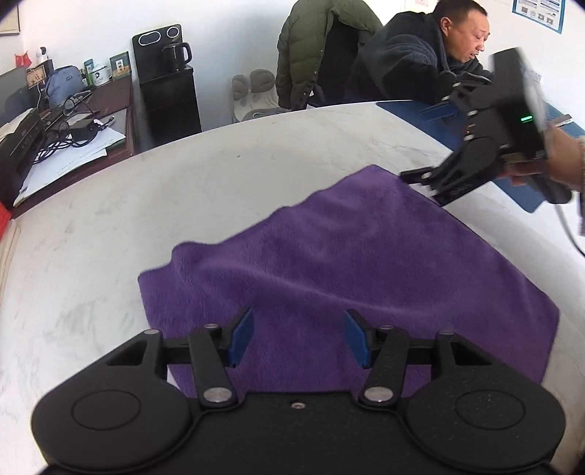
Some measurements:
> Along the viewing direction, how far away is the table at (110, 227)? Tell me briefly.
26.1 cm from the camera.
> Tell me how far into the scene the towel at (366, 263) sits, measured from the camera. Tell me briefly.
22.9 cm or so.
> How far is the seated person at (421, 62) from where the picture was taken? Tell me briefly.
Estimated at 51.8 cm.
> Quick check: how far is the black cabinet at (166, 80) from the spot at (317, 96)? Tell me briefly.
Roughly 81.5 cm.
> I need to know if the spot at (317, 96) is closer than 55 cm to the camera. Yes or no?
No
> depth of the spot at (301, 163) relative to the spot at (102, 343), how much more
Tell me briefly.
Roughly 16.2 cm.
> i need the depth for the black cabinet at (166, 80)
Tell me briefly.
About 112.6 cm.
